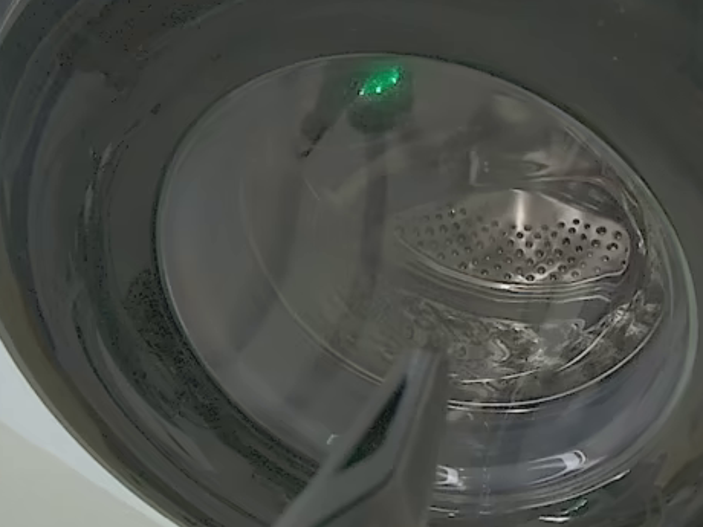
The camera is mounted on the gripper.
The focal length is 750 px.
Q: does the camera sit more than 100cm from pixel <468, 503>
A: No
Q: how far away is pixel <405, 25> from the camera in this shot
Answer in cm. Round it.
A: 33cm
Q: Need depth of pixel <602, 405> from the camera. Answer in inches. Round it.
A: 18in
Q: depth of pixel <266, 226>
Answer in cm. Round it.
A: 48cm
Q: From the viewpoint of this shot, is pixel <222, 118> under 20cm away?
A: No
